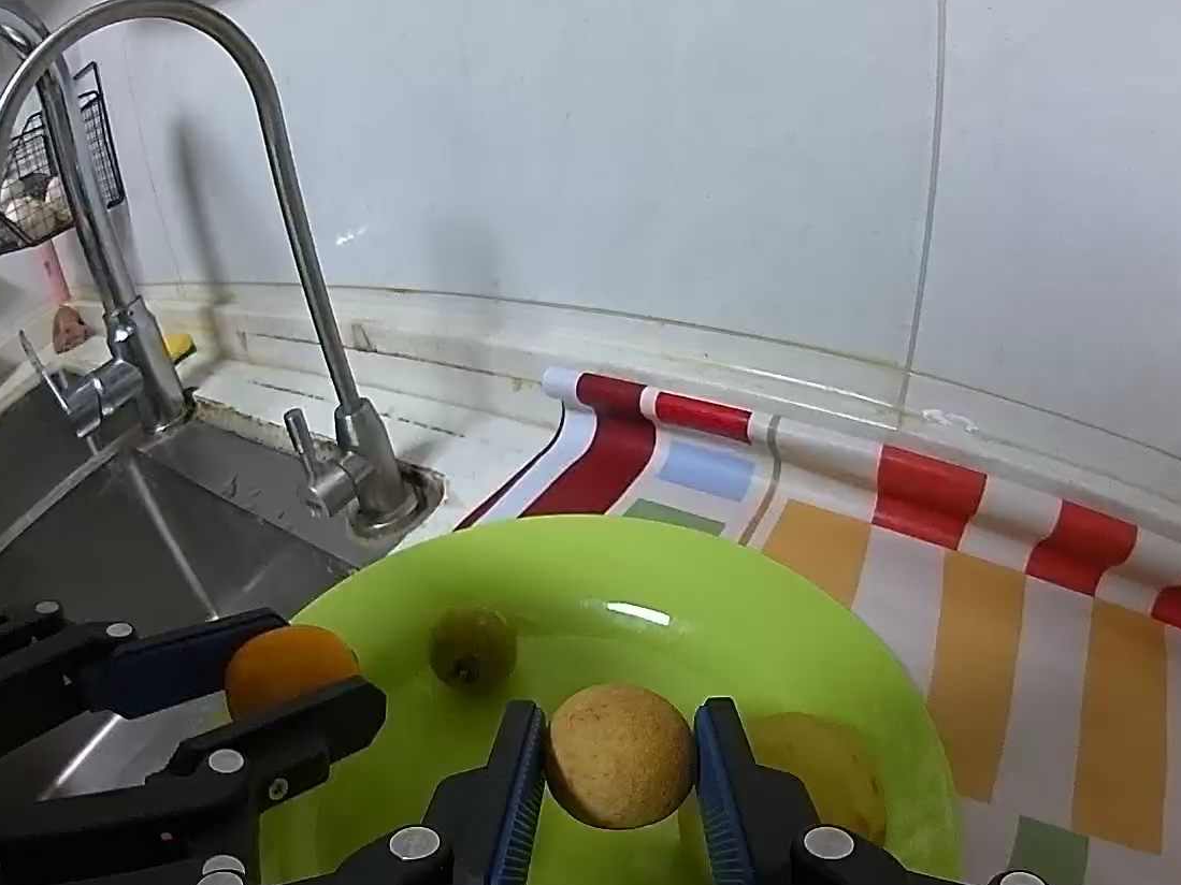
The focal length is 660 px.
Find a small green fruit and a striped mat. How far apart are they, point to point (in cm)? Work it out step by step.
Small green fruit: at (473, 646), depth ≈ 19.1 cm
Striped mat: at (1148, 683), depth ≈ 18.7 cm
Difference across the image ≈ 24.4 cm
Depth difference = 19.1 - 18.7 = 0.4 cm
Straight-line distance = √(difference across the image² + depth difference²) = √(24.4² + 0.4²) = 24.4 cm
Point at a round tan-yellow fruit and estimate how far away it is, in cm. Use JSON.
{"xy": [618, 755], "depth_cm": 10.5}
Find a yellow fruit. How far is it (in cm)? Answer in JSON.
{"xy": [825, 769], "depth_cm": 13.3}
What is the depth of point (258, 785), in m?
0.105
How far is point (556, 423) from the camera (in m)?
0.329
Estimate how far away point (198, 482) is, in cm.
36.2
